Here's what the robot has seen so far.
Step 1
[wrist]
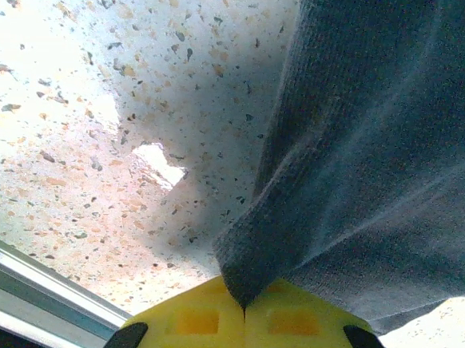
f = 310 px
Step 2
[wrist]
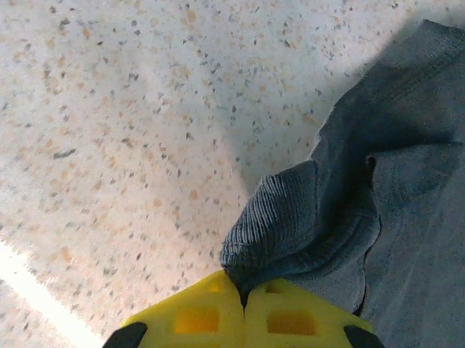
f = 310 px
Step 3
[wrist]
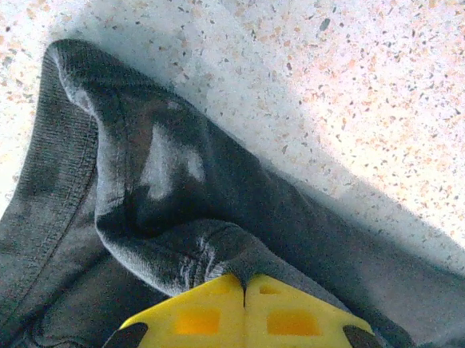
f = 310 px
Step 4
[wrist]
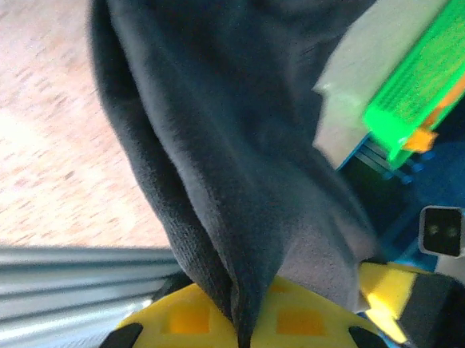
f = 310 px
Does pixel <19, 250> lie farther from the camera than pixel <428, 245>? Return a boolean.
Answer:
false
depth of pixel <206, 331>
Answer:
6.9 centimeters
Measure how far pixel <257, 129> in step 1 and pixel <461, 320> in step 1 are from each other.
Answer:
20.8 centimeters
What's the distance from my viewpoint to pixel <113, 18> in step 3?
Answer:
11.3 centimeters
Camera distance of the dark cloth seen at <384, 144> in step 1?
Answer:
10.5 centimeters
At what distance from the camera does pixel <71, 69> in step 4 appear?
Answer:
17.1 centimeters
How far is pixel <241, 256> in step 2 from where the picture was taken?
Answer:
8.6 centimeters
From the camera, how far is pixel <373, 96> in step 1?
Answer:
9.2 centimeters
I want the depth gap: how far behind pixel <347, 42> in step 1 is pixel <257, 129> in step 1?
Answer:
2.4 centimeters
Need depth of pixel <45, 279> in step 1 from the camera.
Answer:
13.2 centimeters
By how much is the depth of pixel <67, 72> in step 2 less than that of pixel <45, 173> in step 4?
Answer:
8.5 centimeters
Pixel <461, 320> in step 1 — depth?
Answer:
20.3 centimeters
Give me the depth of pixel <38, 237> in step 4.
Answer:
23.0 centimeters
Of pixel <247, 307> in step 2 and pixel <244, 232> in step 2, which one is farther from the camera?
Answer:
pixel <244, 232> in step 2
